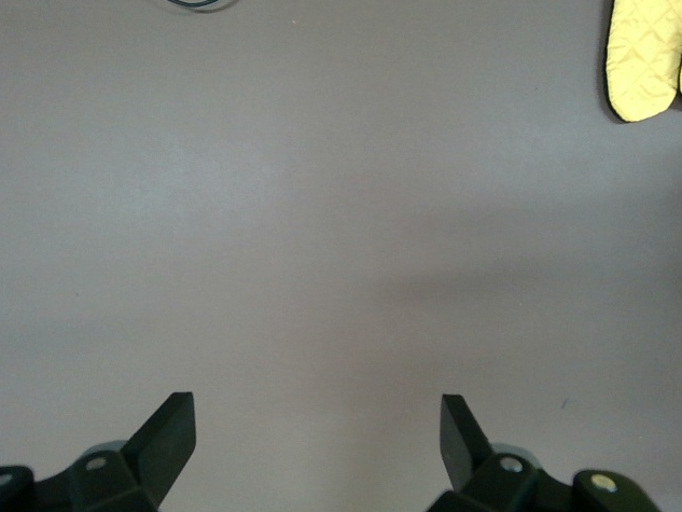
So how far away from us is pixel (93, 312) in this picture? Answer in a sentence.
Pixel (93, 312) has a depth from the camera of 61.0 centimetres.
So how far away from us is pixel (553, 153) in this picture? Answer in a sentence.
Pixel (553, 153) has a depth from the camera of 58.7 centimetres.
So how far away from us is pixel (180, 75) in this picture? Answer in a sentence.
Pixel (180, 75) has a depth from the camera of 56.6 centimetres.
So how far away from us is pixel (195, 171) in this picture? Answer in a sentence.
Pixel (195, 171) has a depth from the camera of 58.4 centimetres.
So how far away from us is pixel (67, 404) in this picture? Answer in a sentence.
Pixel (67, 404) has a depth from the camera of 63.0 centimetres.
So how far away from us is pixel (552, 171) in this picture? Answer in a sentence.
Pixel (552, 171) has a depth from the camera of 59.0 centimetres.
